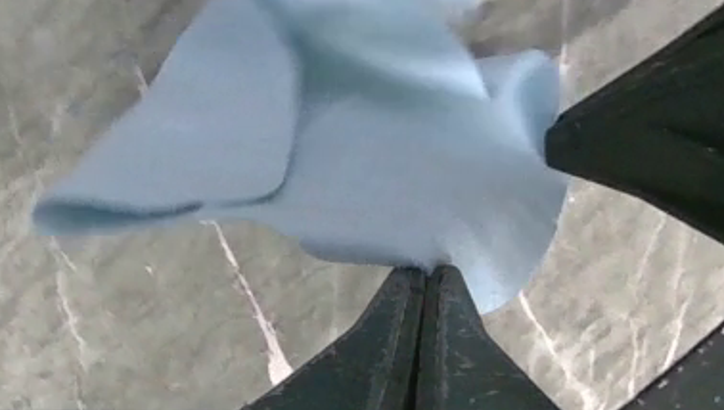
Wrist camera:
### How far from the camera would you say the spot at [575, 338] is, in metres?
0.308

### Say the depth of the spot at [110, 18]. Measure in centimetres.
19.2

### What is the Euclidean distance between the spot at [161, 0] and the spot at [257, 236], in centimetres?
6.6

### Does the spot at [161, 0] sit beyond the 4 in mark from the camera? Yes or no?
yes

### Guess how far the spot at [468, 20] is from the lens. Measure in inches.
9.4

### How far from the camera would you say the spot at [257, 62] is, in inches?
7.5

